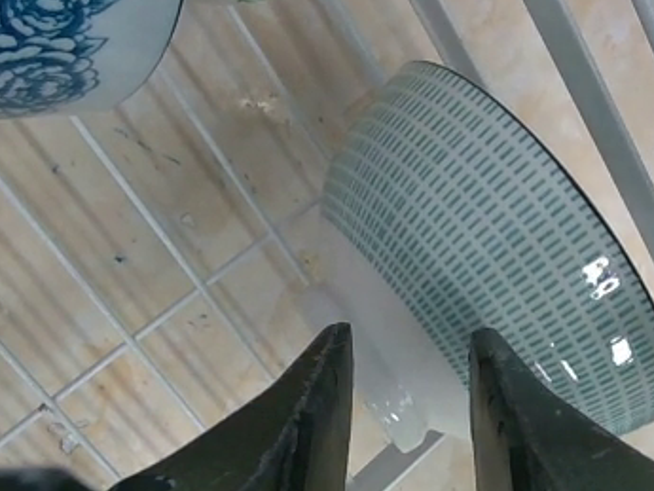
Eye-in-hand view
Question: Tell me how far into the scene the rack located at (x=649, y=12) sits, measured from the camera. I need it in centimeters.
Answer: Approx. 15.0 cm

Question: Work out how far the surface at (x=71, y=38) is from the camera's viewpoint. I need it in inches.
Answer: Approx. 5.4 in

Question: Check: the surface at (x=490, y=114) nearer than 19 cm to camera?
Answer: Yes

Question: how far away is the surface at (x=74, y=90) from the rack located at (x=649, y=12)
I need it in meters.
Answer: Approx. 0.119 m

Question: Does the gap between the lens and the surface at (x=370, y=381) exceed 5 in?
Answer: Yes

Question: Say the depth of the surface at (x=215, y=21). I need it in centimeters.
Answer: Approx. 26.2 cm

